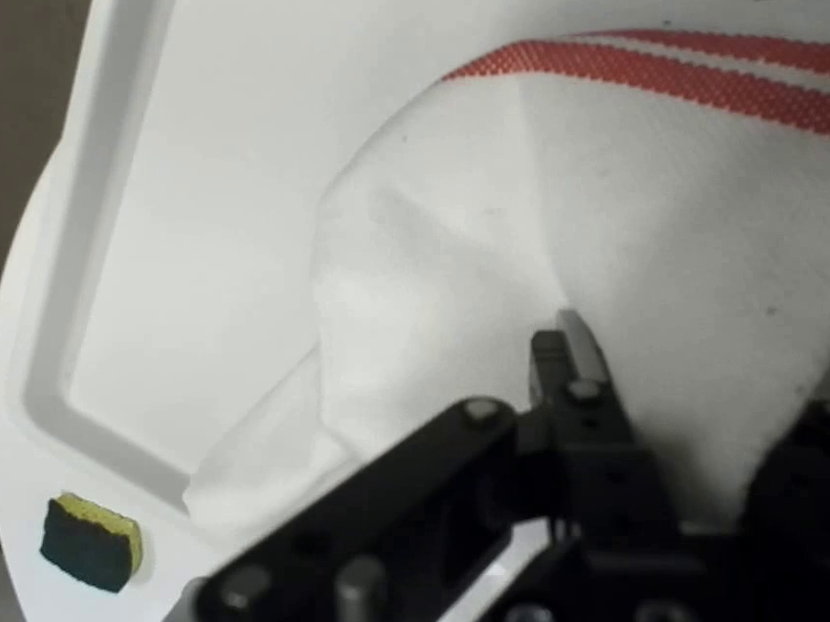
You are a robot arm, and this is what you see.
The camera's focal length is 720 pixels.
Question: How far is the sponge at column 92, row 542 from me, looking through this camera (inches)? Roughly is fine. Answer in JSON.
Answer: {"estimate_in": 19}

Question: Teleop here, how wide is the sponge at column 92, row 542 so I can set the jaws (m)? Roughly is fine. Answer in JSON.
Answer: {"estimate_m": 0.07}

